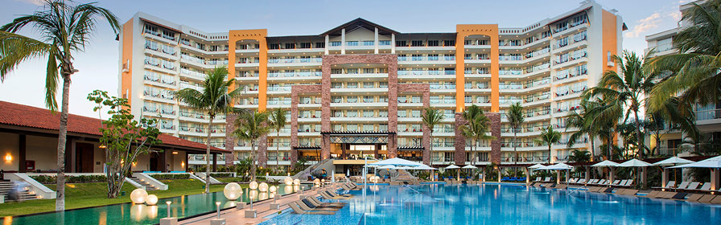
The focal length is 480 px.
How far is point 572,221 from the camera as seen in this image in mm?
15719

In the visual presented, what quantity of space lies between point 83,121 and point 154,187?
6.35 metres

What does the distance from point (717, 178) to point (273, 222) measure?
23968 mm

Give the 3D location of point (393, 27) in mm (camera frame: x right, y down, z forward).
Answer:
(5144, -13076, 74000)

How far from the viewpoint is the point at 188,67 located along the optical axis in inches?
2657

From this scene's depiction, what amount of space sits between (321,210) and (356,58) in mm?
46951

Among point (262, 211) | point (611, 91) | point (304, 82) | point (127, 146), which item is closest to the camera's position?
point (262, 211)

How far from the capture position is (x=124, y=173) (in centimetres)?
2383

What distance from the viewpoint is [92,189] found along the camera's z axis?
81.9 ft

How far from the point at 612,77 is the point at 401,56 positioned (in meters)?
38.7

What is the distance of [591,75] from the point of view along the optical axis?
57.0 metres

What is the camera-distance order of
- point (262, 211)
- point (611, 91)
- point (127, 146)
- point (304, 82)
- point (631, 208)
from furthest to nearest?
point (304, 82) → point (611, 91) → point (127, 146) → point (631, 208) → point (262, 211)

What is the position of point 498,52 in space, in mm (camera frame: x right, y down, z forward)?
(18868, -8196, 65688)

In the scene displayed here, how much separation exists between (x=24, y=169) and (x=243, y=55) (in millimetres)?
47063

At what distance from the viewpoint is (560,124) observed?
59969 mm

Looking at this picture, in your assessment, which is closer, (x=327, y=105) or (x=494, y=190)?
(x=494, y=190)

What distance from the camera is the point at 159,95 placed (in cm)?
6256

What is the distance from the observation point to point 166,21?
210 feet

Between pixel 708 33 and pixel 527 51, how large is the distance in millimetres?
50058

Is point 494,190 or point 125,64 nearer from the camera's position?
point 494,190

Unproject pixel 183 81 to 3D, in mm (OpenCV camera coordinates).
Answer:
(-24402, -4280, 66375)

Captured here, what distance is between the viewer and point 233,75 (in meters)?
68.8
